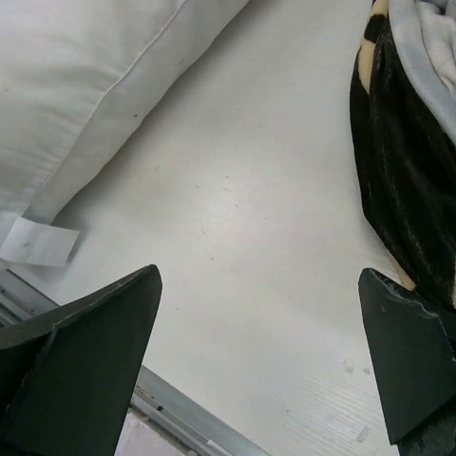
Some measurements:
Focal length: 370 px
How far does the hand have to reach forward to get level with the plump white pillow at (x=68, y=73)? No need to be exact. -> 26 centimeters
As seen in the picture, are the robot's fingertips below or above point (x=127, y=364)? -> Above
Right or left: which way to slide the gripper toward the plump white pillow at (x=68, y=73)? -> Left
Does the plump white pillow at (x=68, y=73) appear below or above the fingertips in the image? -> Above
